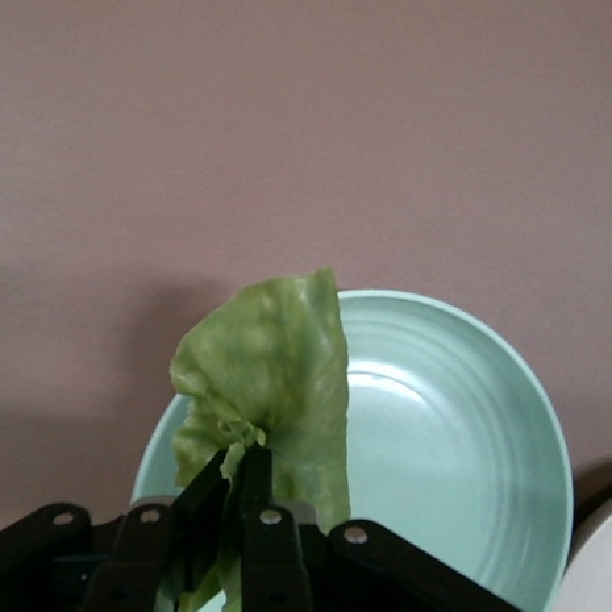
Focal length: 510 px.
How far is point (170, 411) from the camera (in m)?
0.200
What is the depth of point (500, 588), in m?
0.225
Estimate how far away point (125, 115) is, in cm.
21.5
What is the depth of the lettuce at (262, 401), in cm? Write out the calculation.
Actual span ~ 4.8 cm
Endpoints: (189, 404), (346, 399)
Span in pixels = sqrt((346 - 189)**2 + (404 - 399)**2) = 157 px
Depth = focal length * actual span / span in pixels = 510 * 4.8 / 157 = 15.6 cm
